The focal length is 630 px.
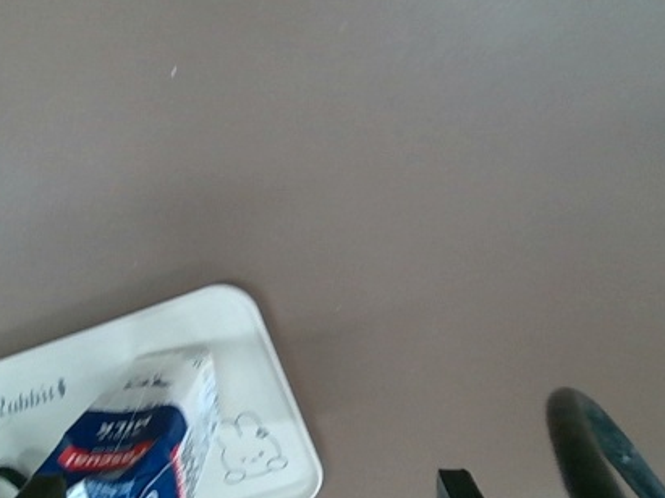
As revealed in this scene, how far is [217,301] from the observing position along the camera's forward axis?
1.716ft

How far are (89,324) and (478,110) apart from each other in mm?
369

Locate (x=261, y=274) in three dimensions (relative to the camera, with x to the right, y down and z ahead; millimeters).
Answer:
(-60, 21, 523)

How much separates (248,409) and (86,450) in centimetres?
18.7

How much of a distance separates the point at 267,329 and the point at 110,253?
0.147 metres

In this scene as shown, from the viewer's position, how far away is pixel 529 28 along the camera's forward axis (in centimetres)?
48.1

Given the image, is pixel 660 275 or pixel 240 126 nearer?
pixel 240 126

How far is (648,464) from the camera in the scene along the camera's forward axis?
0.568 meters

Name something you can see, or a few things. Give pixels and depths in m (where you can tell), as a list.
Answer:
- black cable [605,493]
- milk [136,461]: 0.363 m

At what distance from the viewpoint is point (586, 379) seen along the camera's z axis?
21.59 inches

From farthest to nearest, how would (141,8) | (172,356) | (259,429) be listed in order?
(259,429), (172,356), (141,8)

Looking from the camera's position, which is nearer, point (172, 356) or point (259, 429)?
point (172, 356)

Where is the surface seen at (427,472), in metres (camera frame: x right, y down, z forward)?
(0.085, 0.202, 0.569)

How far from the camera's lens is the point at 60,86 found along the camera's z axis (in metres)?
0.484

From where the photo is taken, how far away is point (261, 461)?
0.560m

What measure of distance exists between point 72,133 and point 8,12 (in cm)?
10.3

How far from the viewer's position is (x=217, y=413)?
0.530 metres

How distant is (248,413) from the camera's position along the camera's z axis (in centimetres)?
54.8
